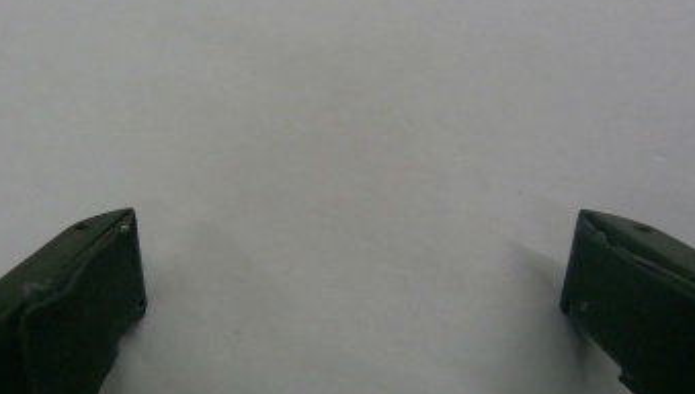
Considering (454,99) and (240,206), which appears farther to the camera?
(454,99)

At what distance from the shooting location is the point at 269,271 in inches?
3.96

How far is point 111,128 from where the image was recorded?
0.380ft

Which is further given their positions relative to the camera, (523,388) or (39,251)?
(523,388)

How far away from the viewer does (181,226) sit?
0.342 ft

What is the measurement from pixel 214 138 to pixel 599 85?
0.111 meters

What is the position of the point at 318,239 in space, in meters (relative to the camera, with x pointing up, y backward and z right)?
(-0.010, -0.105, -0.007)

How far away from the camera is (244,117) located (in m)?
0.120

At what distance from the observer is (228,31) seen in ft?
0.442

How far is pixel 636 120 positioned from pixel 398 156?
69mm

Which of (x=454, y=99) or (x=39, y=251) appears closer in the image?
(x=39, y=251)

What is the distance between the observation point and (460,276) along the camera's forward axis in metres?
0.104

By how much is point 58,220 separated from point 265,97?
6.2 centimetres

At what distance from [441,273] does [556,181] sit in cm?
4.1

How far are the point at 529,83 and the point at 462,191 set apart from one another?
4.4 cm

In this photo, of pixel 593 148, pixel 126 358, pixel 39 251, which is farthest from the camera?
pixel 593 148

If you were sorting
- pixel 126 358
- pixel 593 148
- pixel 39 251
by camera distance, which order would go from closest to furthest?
pixel 39 251 < pixel 126 358 < pixel 593 148

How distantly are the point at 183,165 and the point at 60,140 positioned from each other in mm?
35

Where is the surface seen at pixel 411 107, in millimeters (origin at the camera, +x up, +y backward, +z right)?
(25, -126, 17)

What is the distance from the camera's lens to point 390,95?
127 mm

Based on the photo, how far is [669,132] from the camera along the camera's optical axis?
129 millimetres

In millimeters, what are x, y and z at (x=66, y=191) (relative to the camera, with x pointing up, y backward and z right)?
(1, -106, -71)

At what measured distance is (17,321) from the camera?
5.1 cm
